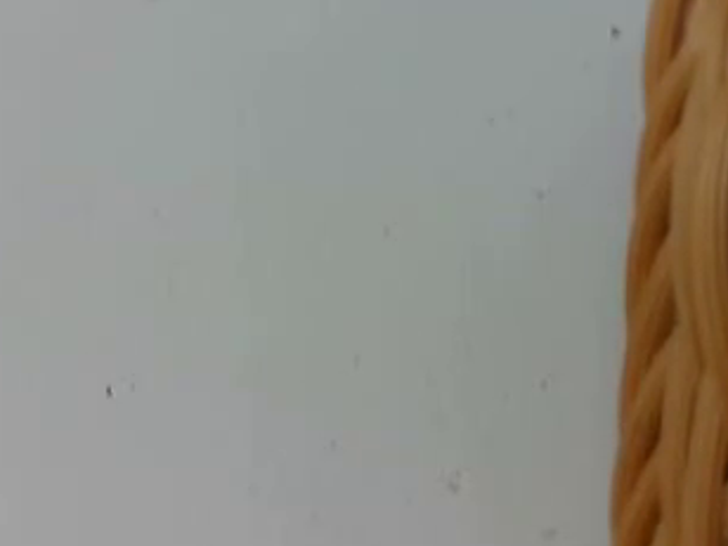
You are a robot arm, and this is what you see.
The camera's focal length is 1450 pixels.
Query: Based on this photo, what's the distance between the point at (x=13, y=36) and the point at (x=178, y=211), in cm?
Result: approximately 3.1 cm
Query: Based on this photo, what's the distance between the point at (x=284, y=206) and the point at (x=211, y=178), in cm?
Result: approximately 1.1 cm
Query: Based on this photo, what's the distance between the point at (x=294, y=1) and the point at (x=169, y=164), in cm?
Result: approximately 2.9 cm
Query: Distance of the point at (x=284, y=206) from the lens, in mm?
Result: approximately 200 mm
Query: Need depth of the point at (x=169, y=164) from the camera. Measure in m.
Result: approximately 0.193 m
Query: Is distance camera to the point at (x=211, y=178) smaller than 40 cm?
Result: yes
